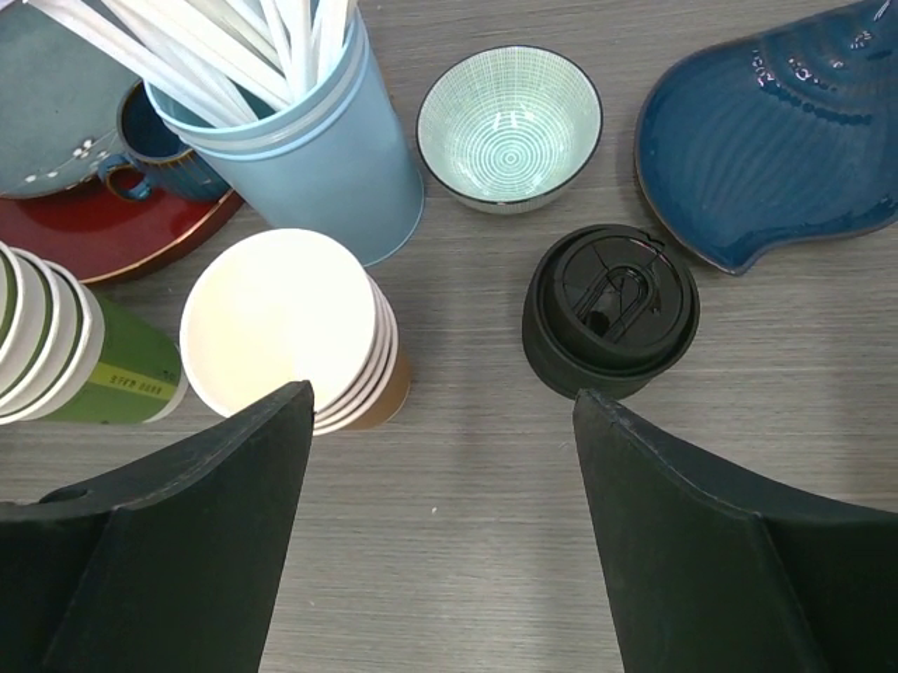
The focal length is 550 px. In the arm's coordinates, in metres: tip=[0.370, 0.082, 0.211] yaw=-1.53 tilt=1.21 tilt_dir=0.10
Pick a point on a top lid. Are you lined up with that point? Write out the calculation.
Top lid: pixel (619, 293)
Spot straight below the gripper: (499, 468)
Gap right in the image ≈ 0.069 m
Gap up in the image ≈ 0.081 m
Image right, in the arm's axes = (cos(yaw), sin(yaw)) = (cos(-1.53), sin(-1.53)) = (0.041, -0.999)
Image up, in the arm's axes = (-sin(yaw), cos(yaw)) = (0.999, 0.041)
Move = gap right × image right + gap up × image up = 0.069 × (0.041, -0.999) + 0.081 × (0.999, 0.041) = (0.084, -0.066) m
Goal = tip + move = (0.370, 0.082) + (0.084, -0.066) = (0.454, 0.016) m
Distance to move = √(0.084² + (-0.066)²) = 0.107 m
Lined up (within 0.02 m)? 0.107 ≥ 0.02, so no
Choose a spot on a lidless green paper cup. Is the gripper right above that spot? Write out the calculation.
Lidless green paper cup: pixel (135, 384)
Spot straight below the gripper: (499, 468)
Gap right in the image ≈ -0.202 m
Gap up in the image ≈ 0.042 m
Image right, in the arm's axes = (cos(yaw), sin(yaw)) = (cos(-1.53), sin(-1.53)) = (0.041, -0.999)
Image up, in the arm's axes = (-sin(yaw), cos(yaw)) = (0.999, 0.041)
Move = gap right × image right + gap up × image up = -0.202 × (0.041, -0.999) + 0.042 × (0.999, 0.041) = (0.034, 0.204) m
Goal = tip + move = (0.370, 0.082) + (0.034, 0.204) = (0.404, 0.286) m
Distance to move = √(0.034² + 0.204²) = 0.207 m
Lined up (within 0.02 m)? 0.207 ≥ 0.02, so no
